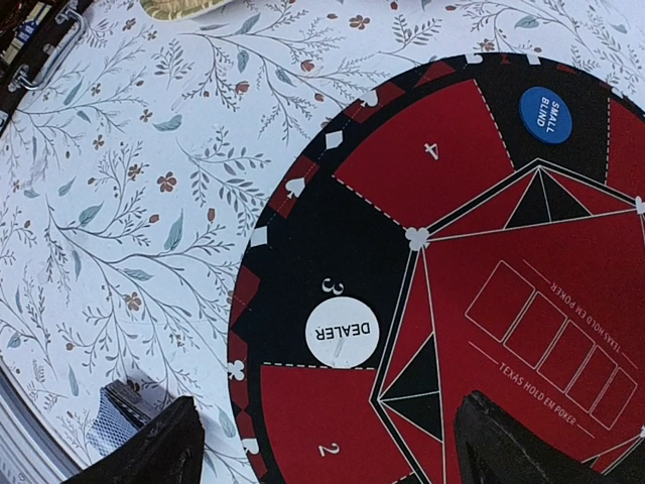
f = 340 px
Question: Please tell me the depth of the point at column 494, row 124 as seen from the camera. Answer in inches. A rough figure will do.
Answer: 9 in

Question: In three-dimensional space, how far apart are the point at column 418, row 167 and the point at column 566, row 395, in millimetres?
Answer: 206 mm

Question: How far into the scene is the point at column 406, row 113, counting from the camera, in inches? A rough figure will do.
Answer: 9 in

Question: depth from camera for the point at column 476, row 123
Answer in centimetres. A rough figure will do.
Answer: 22 cm

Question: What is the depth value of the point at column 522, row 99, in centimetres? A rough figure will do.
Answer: 22 cm

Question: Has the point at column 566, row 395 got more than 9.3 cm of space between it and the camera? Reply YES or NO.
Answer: YES

